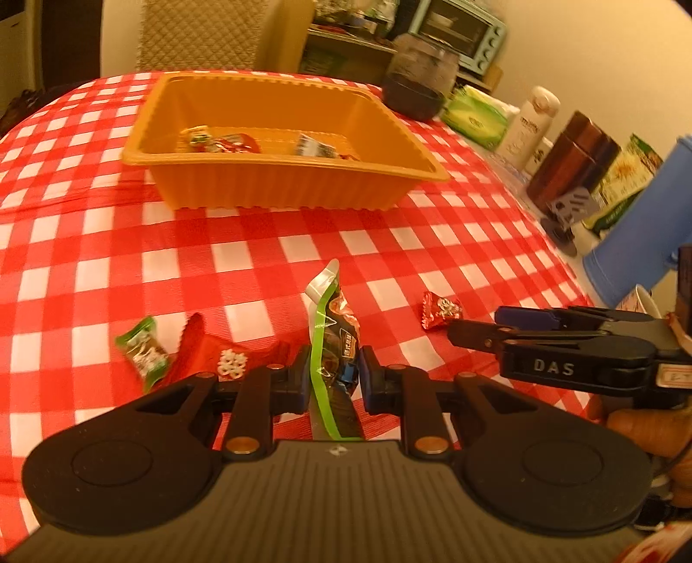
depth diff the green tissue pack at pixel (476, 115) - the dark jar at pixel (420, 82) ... 8.8 cm
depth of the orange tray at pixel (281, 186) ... 24.9 cm
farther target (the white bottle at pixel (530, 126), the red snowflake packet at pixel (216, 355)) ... the white bottle
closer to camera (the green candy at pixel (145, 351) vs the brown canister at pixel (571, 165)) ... the green candy
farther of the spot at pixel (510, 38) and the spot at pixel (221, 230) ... the spot at pixel (510, 38)
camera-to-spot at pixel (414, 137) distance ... 31.6 cm
